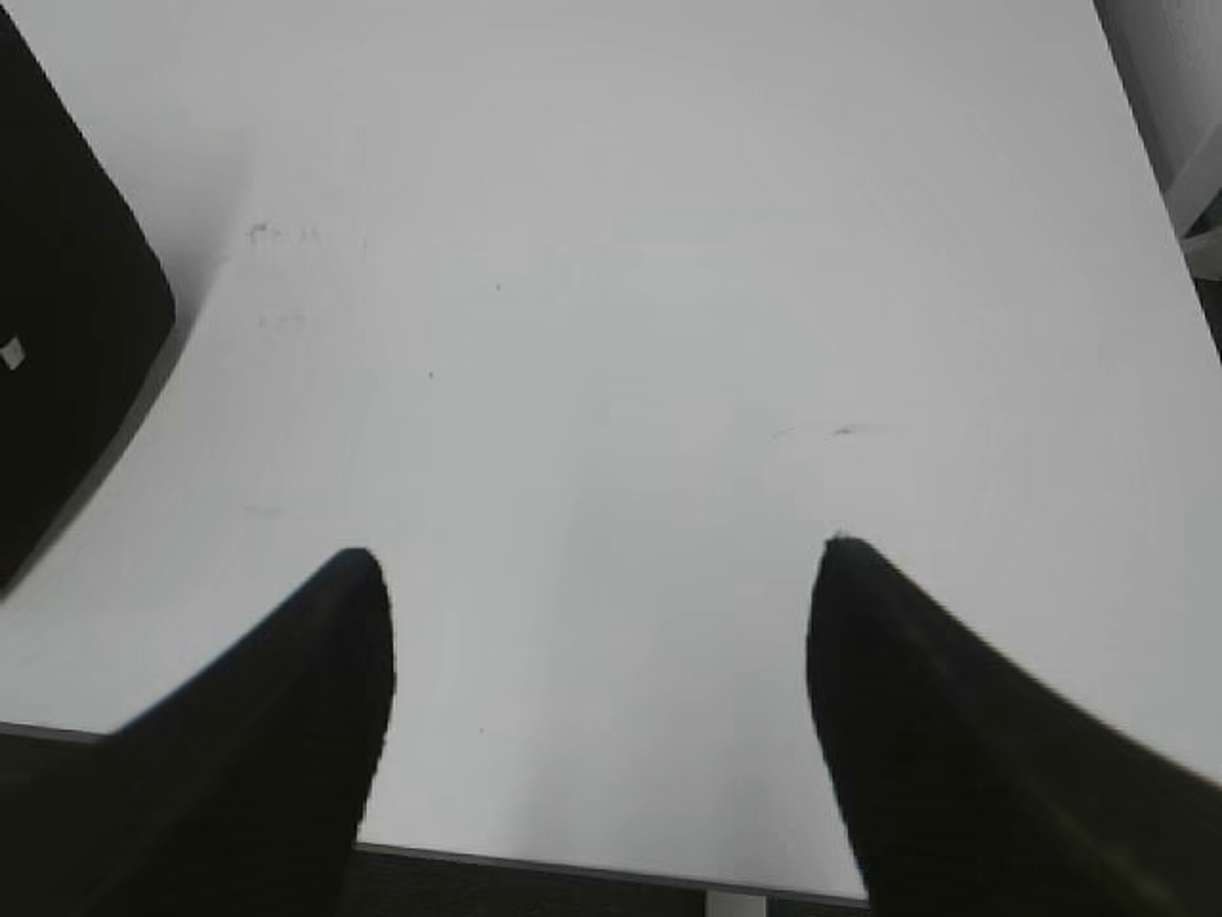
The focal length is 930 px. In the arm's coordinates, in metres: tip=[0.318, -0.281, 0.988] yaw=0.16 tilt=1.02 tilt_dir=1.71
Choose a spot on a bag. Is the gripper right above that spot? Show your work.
Bag: pixel (60, 306)
Where the gripper would land: (575, 882)
Offset right in the image ~ -0.182 m
Offset up in the image ~ 0.176 m
Image right, in the arm's axes = (cos(yaw), sin(yaw)) = (cos(0.16), sin(0.16)) = (0.987, 0.159)
Image up, in the arm's axes = (-sin(yaw), cos(yaw)) = (-0.159, 0.987)
Move = offset right * image right + offset up * image up = -0.182 * (0.987, 0.159) + 0.176 * (-0.159, 0.987) = (-0.208, 0.145) m
Target = tip + move = (0.318, -0.281) + (-0.208, 0.145) = (0.110, -0.136) m
Distance to move = sqrt((-0.208)**2 + 0.145**2) = 0.254 m
Lined up (within 0.02 m)? 0.254 >= 0.02, so no
